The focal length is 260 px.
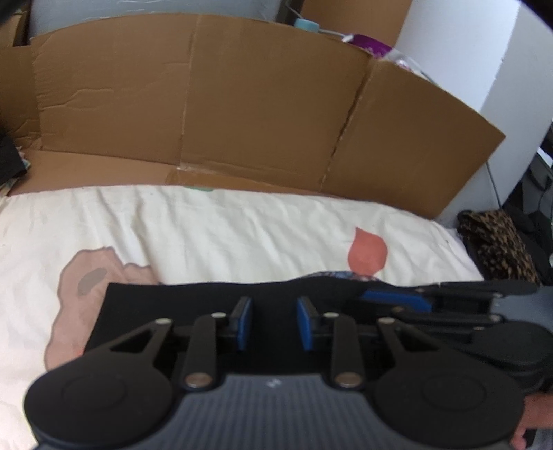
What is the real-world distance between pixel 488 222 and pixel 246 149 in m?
0.388

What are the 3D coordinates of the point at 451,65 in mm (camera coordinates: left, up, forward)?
(-294, 293, 271)

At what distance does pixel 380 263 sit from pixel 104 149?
0.434 m

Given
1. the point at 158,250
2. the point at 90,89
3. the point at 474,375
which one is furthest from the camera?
the point at 90,89

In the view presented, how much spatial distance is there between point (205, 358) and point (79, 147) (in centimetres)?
44.3

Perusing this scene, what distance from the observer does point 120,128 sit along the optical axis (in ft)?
1.021

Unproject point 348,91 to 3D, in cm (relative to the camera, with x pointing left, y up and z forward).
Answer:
(-9.3, 18.8, 27.2)

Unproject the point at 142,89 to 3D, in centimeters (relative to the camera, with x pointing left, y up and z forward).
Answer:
(18.1, 21.1, 27.5)

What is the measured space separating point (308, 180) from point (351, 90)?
0.141m

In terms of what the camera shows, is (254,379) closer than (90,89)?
Yes

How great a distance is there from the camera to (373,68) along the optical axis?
0.227 m

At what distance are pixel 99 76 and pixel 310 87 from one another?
0.302 meters

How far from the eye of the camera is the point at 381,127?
0.274m

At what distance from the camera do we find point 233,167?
0.345 metres

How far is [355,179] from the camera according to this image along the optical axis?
340mm

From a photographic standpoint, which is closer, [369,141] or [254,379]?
[254,379]

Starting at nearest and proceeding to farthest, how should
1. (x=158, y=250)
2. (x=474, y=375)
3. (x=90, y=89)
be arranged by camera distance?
(x=474, y=375) < (x=158, y=250) < (x=90, y=89)

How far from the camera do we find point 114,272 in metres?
0.187

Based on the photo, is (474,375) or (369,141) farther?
(369,141)

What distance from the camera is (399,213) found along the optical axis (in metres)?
0.336

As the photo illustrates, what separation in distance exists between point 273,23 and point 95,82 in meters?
0.263

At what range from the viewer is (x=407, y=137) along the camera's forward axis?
0.276m

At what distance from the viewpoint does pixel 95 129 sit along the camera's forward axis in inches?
12.04
